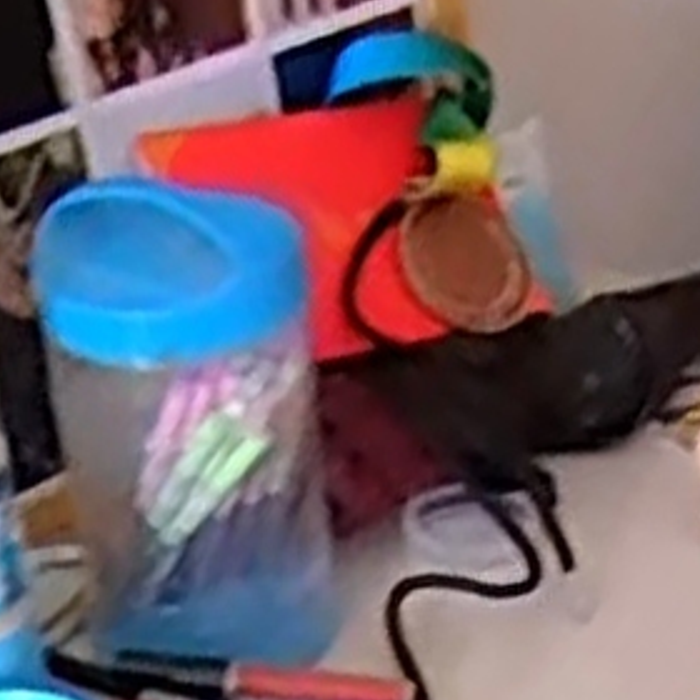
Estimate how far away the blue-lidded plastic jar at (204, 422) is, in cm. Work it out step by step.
Edges: (159, 179), (207, 660)
Physical span ≈ 17.0 cm
Apparent span = √((207 − 159)² + (660 − 179)²) = 483 px
Focal length ≈ 1960 px
Depth = focal length × physical span ÷ apparent span = 1960 × 17.0 ÷ 483 = 69.0 cm
